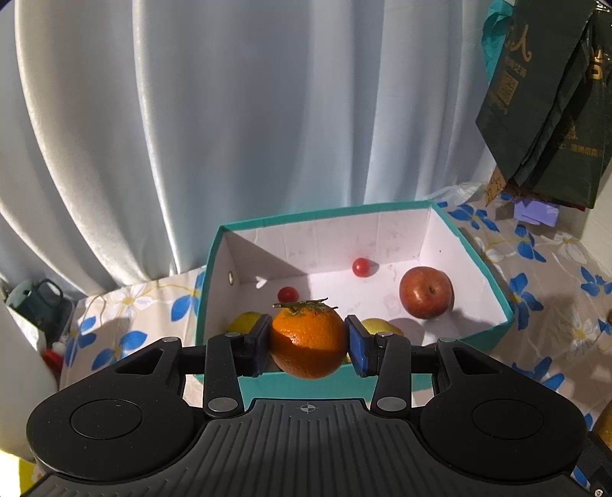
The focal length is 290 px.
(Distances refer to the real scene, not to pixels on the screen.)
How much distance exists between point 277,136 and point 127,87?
0.717 ft

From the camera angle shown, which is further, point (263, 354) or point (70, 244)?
point (70, 244)

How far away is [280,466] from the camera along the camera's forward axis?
0.043 meters

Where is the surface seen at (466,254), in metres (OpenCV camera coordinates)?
(0.184, 0.002, 0.292)

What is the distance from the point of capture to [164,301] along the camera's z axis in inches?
15.71

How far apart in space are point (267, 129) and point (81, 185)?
268 mm

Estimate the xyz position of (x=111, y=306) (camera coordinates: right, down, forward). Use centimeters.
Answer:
(-32.5, 9.0, 39.2)

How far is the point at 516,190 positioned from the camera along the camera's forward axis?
1.213 feet

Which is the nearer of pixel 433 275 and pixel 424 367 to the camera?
pixel 424 367

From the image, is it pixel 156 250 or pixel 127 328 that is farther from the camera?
pixel 156 250

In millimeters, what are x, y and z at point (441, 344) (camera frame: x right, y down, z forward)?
(47, 32, 88)

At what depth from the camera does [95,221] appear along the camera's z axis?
1.046ft

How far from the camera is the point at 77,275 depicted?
0.373 m

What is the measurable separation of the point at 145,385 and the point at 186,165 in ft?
1.084

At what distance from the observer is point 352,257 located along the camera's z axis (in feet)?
1.340

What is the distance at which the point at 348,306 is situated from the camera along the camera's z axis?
37.2 cm

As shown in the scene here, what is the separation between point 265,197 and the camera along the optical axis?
43.8 cm

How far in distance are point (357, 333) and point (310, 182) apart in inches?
14.70

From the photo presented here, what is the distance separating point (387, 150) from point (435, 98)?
0.129m

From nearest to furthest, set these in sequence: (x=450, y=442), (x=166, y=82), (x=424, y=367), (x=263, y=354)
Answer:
(x=450, y=442)
(x=424, y=367)
(x=263, y=354)
(x=166, y=82)

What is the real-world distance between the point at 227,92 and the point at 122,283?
0.356 metres

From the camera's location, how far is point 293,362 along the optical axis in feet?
0.396

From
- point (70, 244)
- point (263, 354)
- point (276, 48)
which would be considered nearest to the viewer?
point (263, 354)
